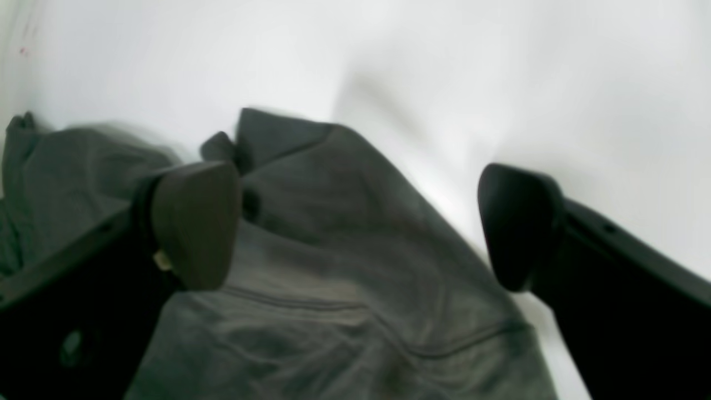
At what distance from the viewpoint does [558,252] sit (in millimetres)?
64
